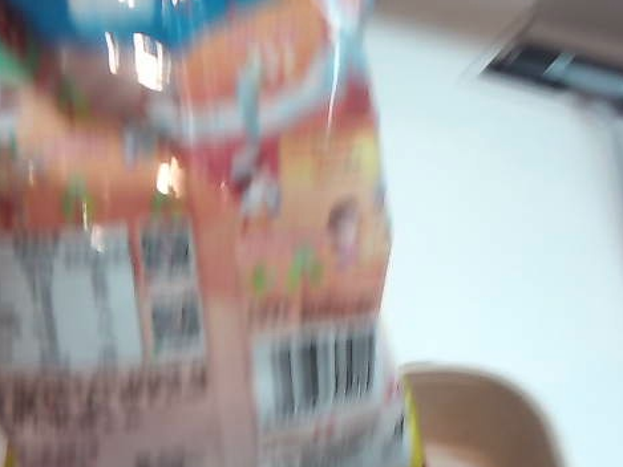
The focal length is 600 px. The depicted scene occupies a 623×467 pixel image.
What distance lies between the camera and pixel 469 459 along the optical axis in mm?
294

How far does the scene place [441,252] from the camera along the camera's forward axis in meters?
0.398

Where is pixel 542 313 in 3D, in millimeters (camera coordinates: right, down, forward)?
(136, 47, 358)

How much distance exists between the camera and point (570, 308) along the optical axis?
0.357m

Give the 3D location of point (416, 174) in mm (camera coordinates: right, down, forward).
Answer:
(77, -43, 451)

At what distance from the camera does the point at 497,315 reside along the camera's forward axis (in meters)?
0.361

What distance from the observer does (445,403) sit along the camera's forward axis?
0.949ft

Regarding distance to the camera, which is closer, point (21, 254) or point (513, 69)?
point (21, 254)

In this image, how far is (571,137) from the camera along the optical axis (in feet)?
1.496

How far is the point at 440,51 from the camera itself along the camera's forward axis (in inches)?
21.82

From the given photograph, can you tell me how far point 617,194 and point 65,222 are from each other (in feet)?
1.257

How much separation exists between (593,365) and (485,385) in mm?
90

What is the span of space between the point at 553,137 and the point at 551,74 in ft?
0.259

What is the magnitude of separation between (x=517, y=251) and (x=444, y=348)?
88 mm

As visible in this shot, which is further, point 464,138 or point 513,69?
point 513,69

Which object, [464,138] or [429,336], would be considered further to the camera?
[464,138]

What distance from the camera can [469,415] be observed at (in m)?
0.286

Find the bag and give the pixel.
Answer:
[170, 279]
